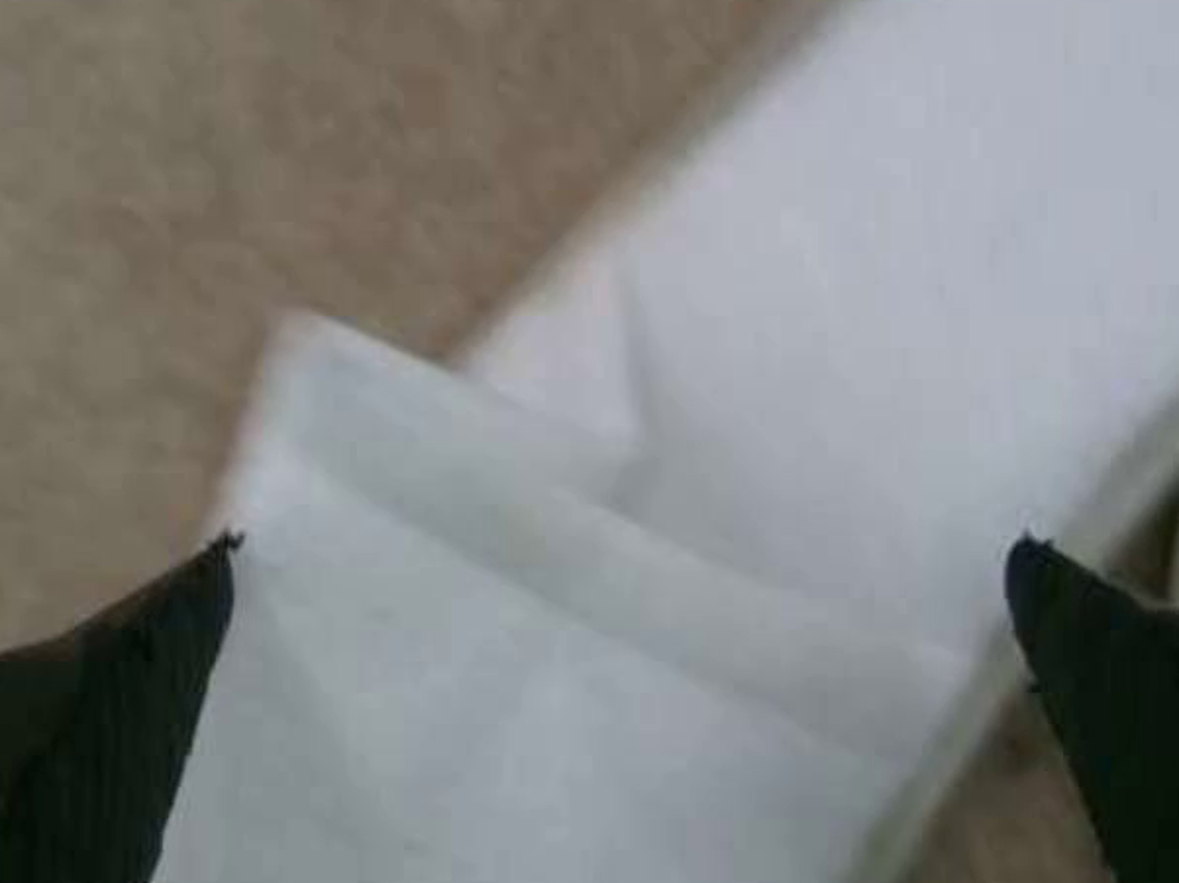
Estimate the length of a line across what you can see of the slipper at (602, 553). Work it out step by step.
True size: about 12.3 cm
Opposite edges: (281, 341), (947, 782)
Size in pixels = sqrt((947 - 281)^2 + (782 - 341)^2) = 799 px
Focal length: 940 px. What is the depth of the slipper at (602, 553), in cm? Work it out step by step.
Distance from the camera = focal length * true size / size in pixels = 940 * 12.3 / 799 = 14.5 cm
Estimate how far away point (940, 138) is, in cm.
15.4
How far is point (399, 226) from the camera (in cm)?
17.1
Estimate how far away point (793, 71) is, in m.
0.164
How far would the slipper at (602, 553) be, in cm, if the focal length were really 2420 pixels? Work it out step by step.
Distance from the camera = focal length * true size / size in pixels = 2420 * 12.3 / 799 = 37.3 cm
